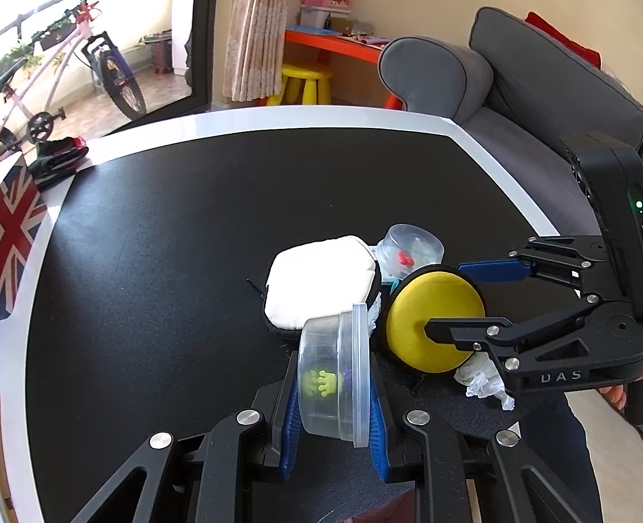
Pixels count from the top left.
The z-distance from the camera to the spot at [165, 74] is 173 cm.
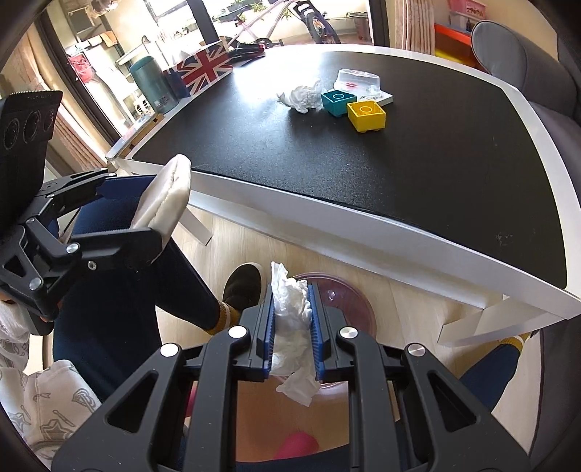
The z-distance from the camera to the spot at [199, 321] is 40 cm.
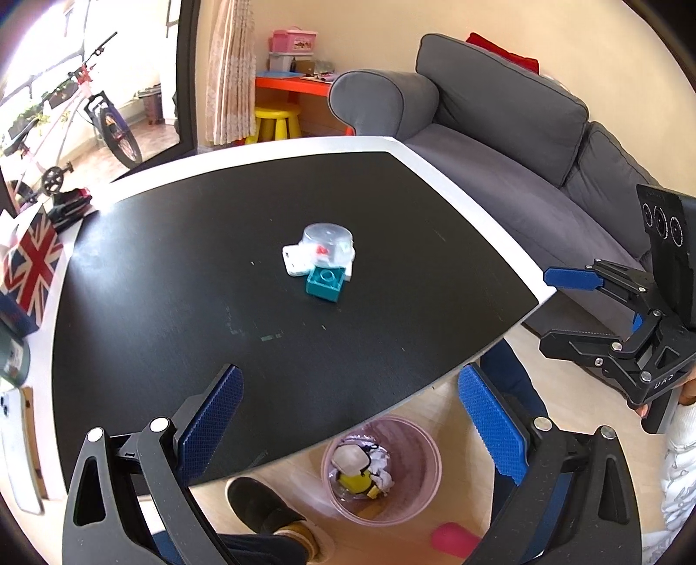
The z-distance from the camera to the spot at [205, 357] is 21 cm.
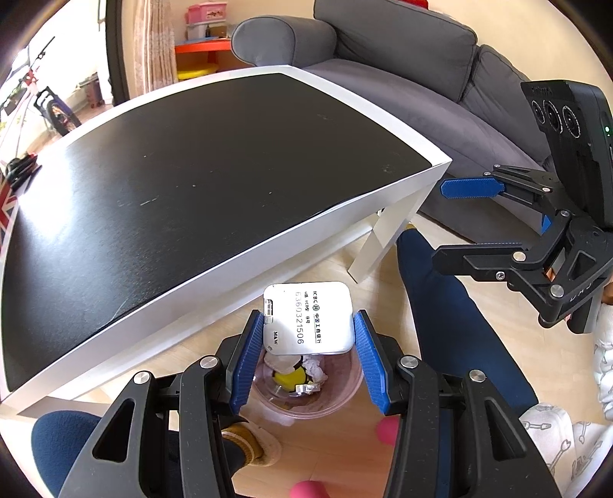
The z-distance from the camera to the spot at [358, 418] is 49 cm.
